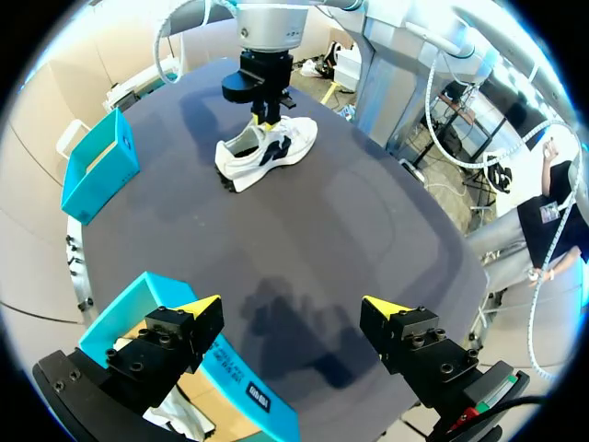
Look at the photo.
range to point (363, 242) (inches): 16.1
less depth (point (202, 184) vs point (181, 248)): point (181, 248)
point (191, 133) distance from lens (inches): 20.5
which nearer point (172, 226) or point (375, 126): point (172, 226)
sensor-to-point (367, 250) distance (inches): 15.8
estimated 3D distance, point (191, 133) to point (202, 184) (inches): 9.1
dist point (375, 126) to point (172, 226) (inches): 35.9
